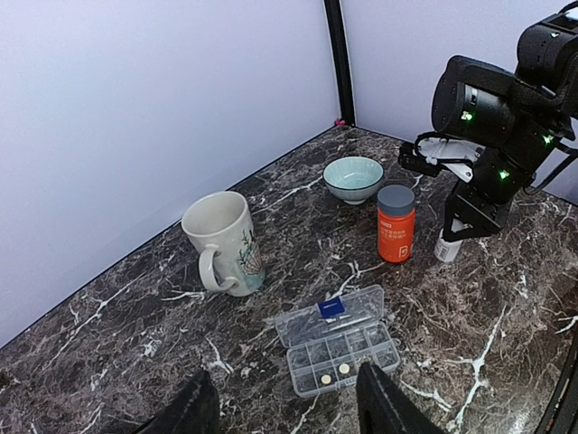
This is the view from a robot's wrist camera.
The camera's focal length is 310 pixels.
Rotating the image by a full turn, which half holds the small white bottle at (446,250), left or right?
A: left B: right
B: right
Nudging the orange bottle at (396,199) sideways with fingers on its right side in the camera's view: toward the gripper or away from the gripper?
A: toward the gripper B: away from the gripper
A: toward the gripper
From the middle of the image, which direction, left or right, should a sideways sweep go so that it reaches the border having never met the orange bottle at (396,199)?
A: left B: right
A: left
